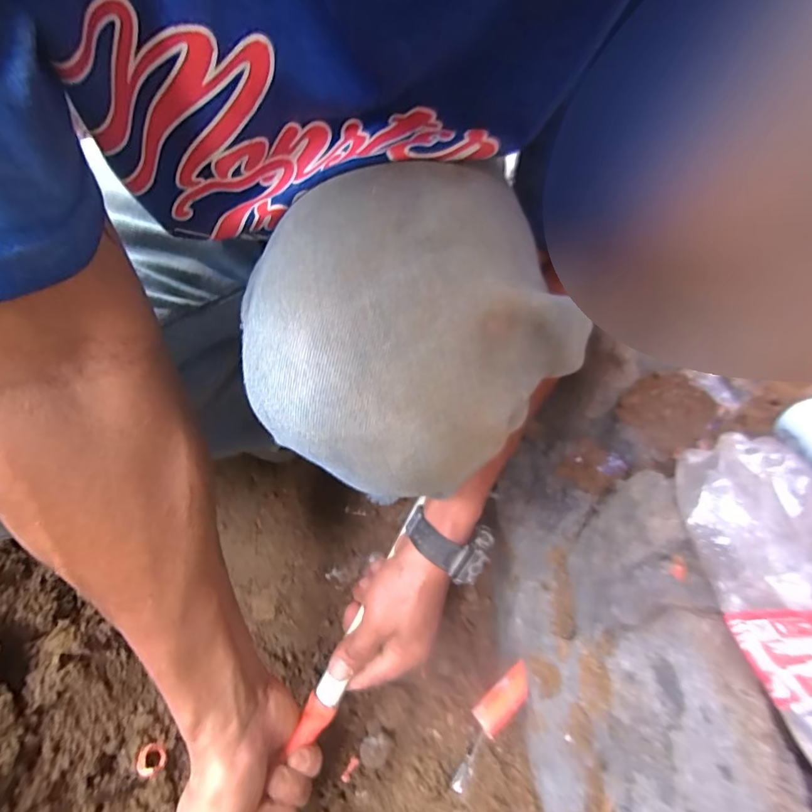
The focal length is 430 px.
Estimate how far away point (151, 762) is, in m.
0.35
